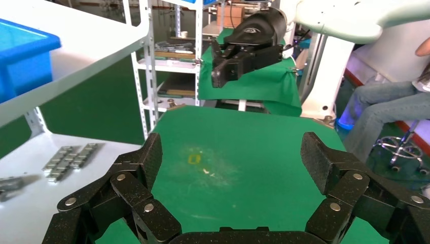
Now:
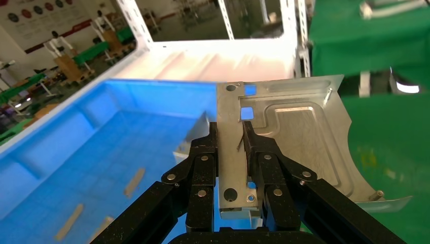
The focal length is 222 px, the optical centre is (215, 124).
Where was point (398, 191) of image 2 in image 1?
[205, 185]
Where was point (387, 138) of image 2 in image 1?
[217, 143]
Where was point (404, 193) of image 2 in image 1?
[208, 186]
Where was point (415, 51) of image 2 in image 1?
[275, 90]
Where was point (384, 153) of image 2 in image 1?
[209, 154]
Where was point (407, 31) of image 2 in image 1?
[271, 73]
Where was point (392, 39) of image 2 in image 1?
[261, 76]
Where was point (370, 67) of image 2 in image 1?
[245, 97]
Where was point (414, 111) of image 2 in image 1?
[245, 126]
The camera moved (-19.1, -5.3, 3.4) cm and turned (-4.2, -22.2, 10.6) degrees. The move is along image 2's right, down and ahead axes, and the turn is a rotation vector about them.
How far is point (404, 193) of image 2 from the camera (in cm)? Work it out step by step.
In image 1: (208, 186)
Lens distortion: small
Corrected for the turn = (208, 186) rotated by (4.2, 22.2, -10.6) degrees = (307, 165)
Disparity in x = 307 − 404 = -97 px
Pixels from centre = 307 − 215 = 92 px
Depth = (focal length × move right − pixels from centre × move ahead) / disparity = (222 × (-19.1) − 92 × 3.4) / (-97) = (-4240.2 − 312.8) / (-97) = -4553 / (-97) = 46.9 cm
